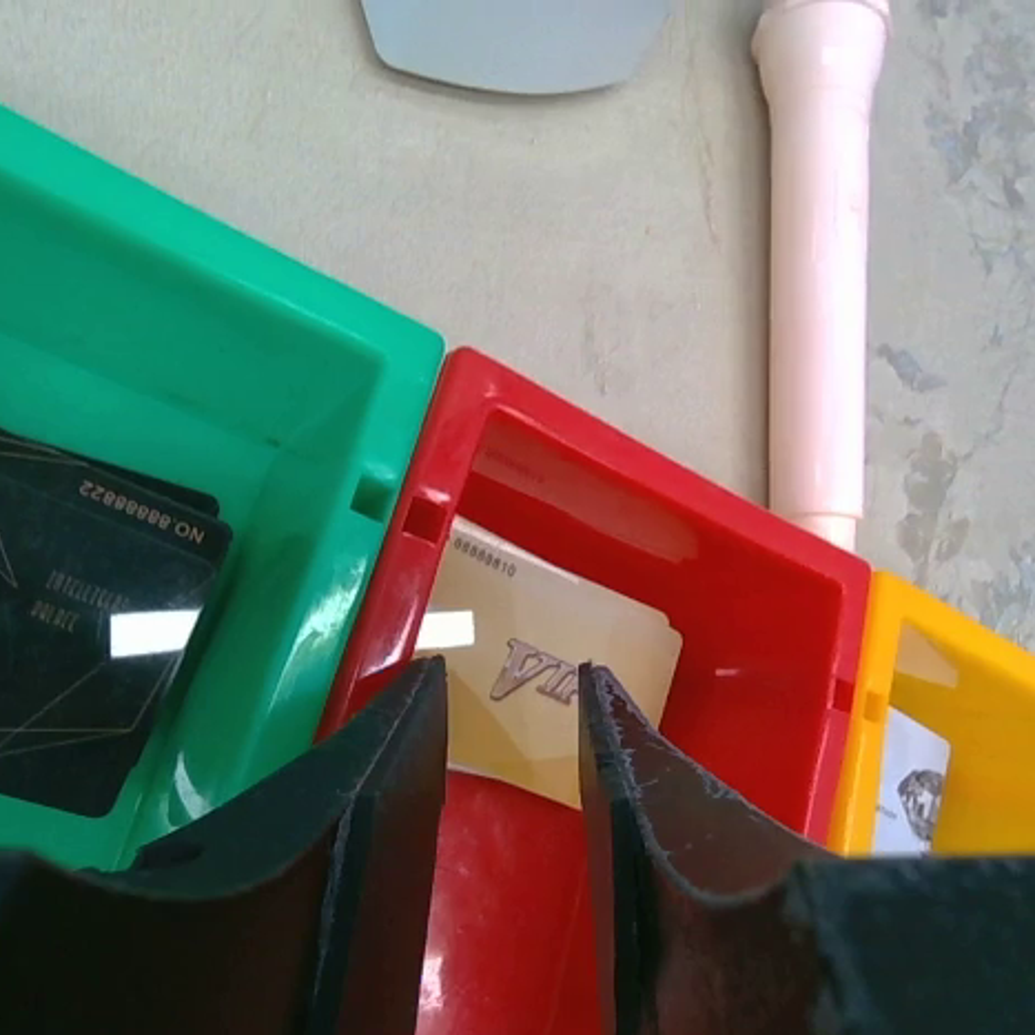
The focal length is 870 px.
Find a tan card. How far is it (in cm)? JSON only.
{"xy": [510, 621], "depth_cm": 21.4}
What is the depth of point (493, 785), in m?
0.23
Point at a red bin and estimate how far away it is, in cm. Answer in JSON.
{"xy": [761, 599], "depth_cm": 21.8}
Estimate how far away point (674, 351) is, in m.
0.30
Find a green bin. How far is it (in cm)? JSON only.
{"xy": [18, 278], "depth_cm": 15.9}
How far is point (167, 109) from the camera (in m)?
0.22
